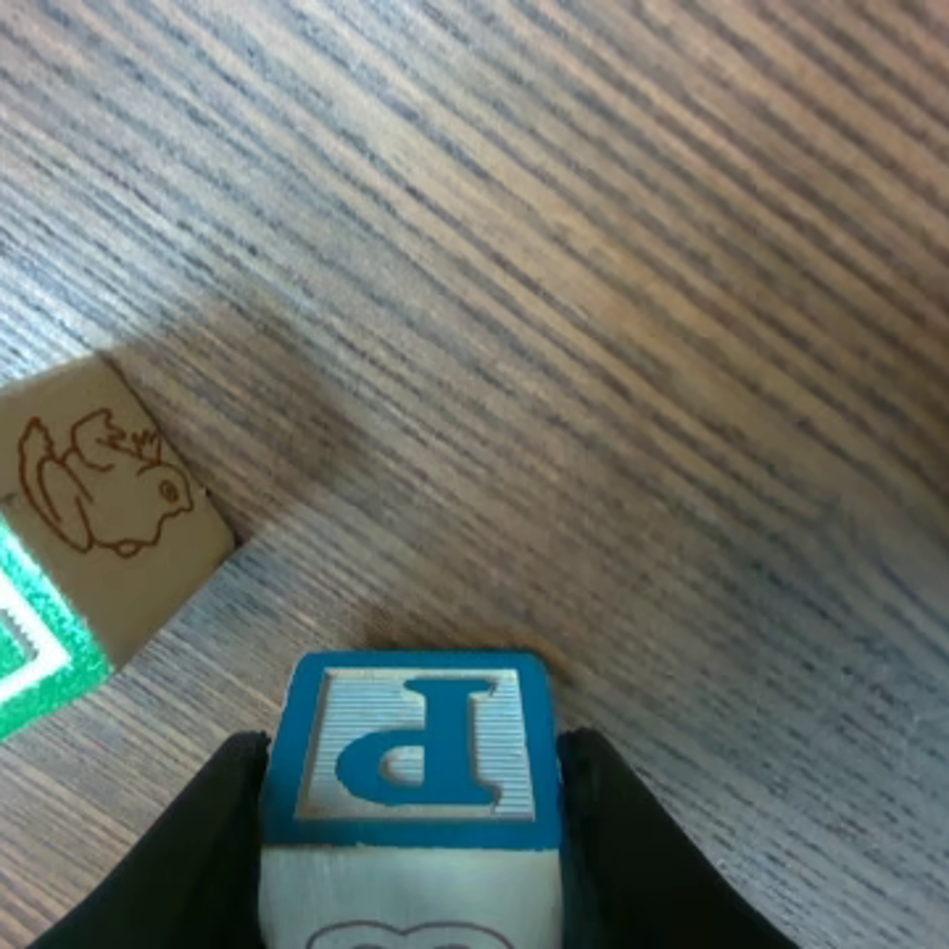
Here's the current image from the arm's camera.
Operator: Would it be wrong to deny that the green-faced cube @ (1, 554) is to the left of the pale whitish block @ (423, 868), from the camera's perspective?
Robot: yes
Operator: Looking from the camera, should the label 'the green-faced cube @ (1, 554) is on the left of the pale whitish block @ (423, 868)' be rejected?
Robot: no
Operator: Printing this photo line by line beginning at the top, would the pale whitish block @ (423, 868) start printing earlier than the green-faced cube @ (1, 554)?
Robot: no
